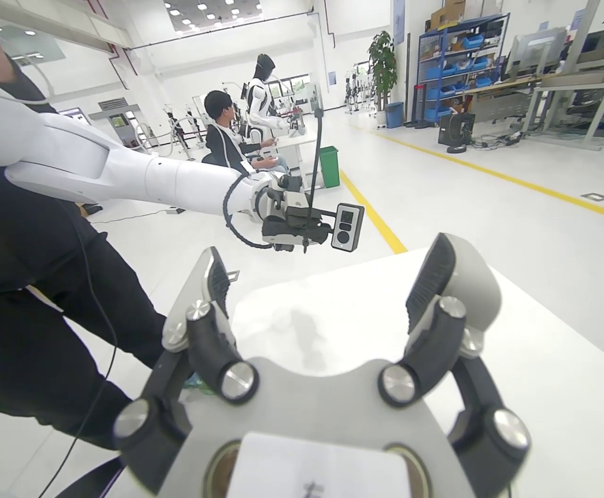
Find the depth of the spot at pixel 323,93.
Around 600.4 cm

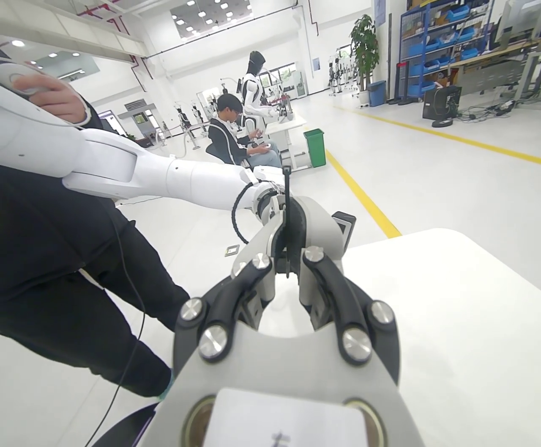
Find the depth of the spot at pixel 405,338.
Around 33.0 cm

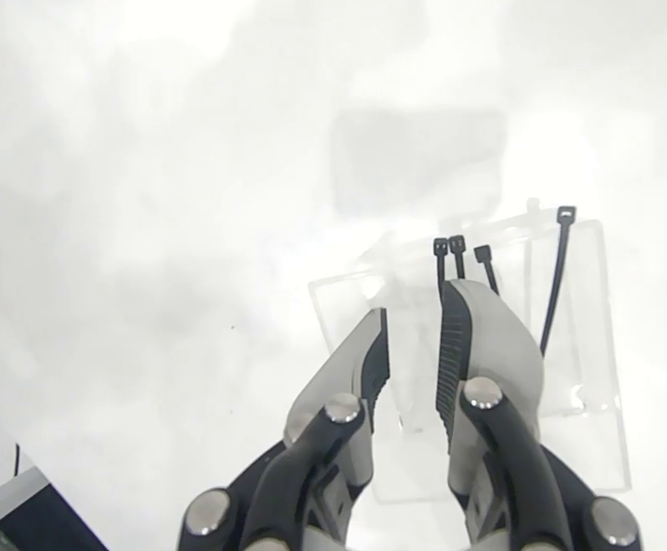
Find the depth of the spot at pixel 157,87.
Around 18.2 cm

